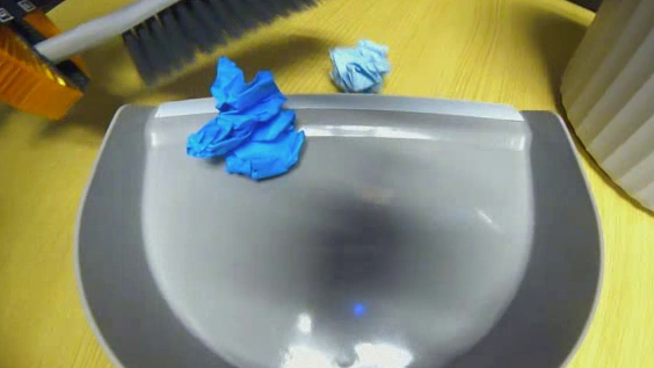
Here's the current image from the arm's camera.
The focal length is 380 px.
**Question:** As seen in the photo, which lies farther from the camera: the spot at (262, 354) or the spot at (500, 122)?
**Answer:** spot at (500, 122)

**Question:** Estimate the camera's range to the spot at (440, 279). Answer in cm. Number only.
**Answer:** 14.2

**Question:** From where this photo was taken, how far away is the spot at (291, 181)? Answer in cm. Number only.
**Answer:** 16.4

